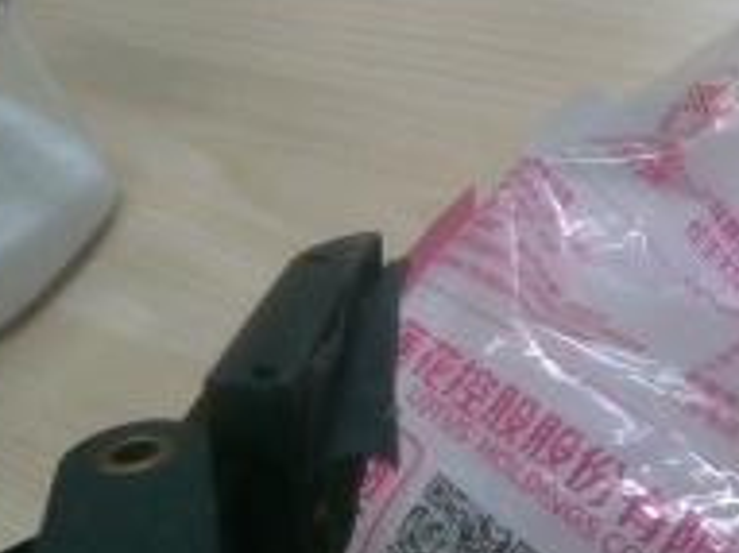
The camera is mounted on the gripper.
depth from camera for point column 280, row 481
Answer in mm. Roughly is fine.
61 millimeters

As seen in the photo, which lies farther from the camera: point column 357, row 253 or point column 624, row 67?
point column 624, row 67

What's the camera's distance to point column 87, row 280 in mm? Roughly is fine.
242 millimeters

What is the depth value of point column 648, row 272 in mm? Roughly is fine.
156 millimeters

